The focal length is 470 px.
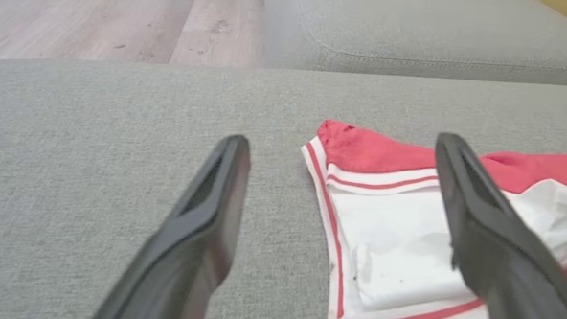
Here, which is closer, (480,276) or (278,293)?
(480,276)

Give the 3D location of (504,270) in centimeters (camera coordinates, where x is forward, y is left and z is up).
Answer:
(7.2, -3.5, -1.8)

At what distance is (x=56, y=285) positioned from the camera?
22.4cm

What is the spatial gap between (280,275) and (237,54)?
1.224 m

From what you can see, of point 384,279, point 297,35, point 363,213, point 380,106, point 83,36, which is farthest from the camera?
point 83,36

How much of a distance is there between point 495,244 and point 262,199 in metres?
0.204

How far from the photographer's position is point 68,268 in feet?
0.761

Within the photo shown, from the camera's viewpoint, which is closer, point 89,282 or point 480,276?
point 480,276

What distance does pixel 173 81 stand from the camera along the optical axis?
40.7 centimetres

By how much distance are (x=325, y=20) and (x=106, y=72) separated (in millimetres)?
349

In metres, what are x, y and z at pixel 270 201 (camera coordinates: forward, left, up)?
(0.272, 0.007, -0.023)

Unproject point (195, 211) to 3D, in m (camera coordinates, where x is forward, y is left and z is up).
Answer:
(0.083, 0.015, -0.009)

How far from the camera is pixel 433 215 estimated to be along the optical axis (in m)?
0.236

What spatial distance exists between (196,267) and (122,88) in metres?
0.342

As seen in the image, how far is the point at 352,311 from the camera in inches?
7.95

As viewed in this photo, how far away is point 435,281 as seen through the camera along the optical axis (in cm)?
20.4

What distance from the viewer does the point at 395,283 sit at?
204mm

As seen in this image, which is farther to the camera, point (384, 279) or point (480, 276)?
point (384, 279)

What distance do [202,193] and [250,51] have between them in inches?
54.22

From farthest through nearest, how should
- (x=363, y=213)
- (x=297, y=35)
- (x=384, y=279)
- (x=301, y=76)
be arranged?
1. (x=297, y=35)
2. (x=301, y=76)
3. (x=363, y=213)
4. (x=384, y=279)

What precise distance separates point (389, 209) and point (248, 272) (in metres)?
0.077

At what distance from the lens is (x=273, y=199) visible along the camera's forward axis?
27.3cm

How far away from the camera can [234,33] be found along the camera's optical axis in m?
1.539
